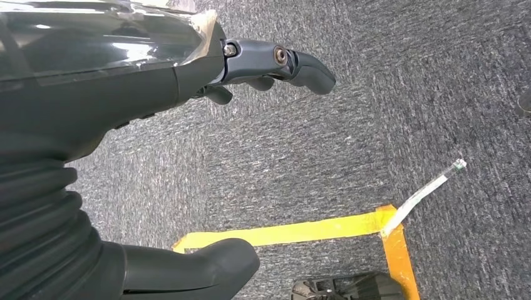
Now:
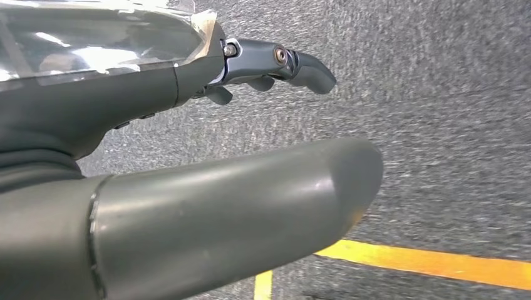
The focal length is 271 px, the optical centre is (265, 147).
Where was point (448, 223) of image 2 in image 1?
[391, 185]
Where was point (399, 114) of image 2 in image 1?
[336, 99]
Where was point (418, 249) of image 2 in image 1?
[371, 212]
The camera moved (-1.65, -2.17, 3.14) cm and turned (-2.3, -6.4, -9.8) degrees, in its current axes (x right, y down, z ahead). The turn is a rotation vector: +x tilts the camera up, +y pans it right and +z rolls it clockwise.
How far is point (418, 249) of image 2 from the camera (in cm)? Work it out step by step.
Match in image 1: (371, 212)
Lens distortion: small
Corrected for the turn = (371, 212) rotated by (2.3, 6.4, 9.8) degrees = (394, 224)
Shift in y = 224 - 249 = -25 px
Pixels from centre = 224 - 147 = 77 px
Depth = (focal length × move down - pixels from centre × move ahead) / shift = (271 × (-2.17) - 77 × 3.14) / (-25) = (-588.07 - 241.78) / (-25) = -829.85 / (-25) = 33.2 cm
